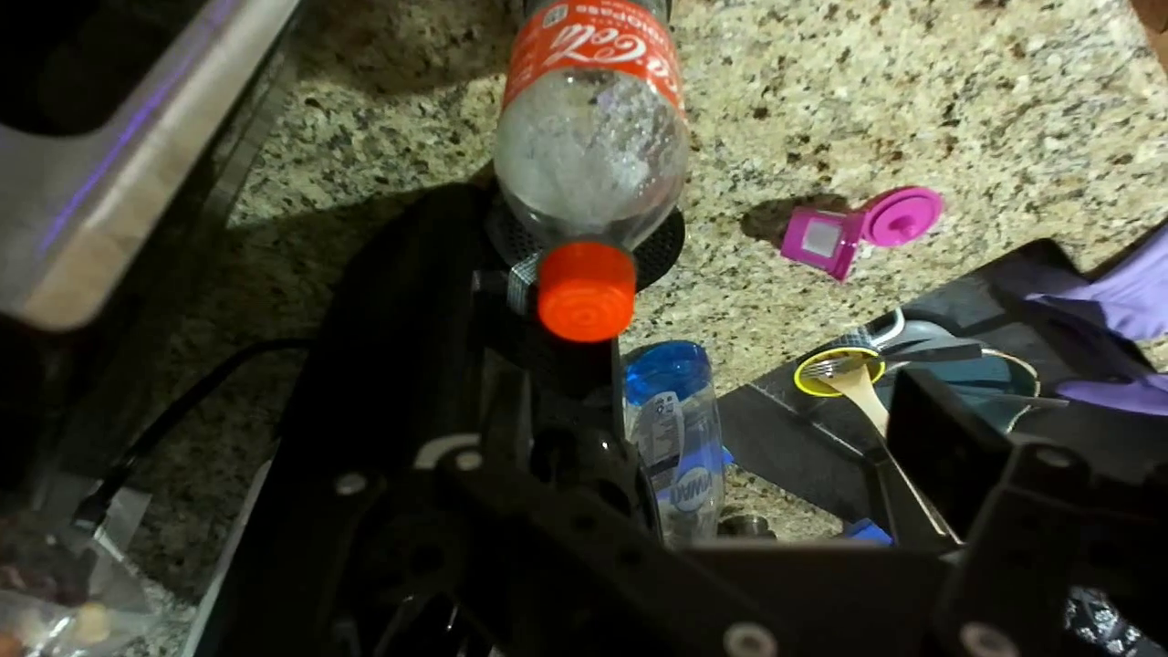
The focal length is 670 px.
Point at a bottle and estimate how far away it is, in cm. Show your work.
Position in the image: (594, 133)
Opposite edges: (495, 171), (684, 171)
Size in the image = 684 − 495 = 189 px
Physical size ≈ 6.8 cm
Depth = focal length × physical size / size in the image = 670 × 6.8 / 189 = 24.1 cm
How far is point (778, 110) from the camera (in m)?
0.407
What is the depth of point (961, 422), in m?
0.132
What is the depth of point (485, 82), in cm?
39.4
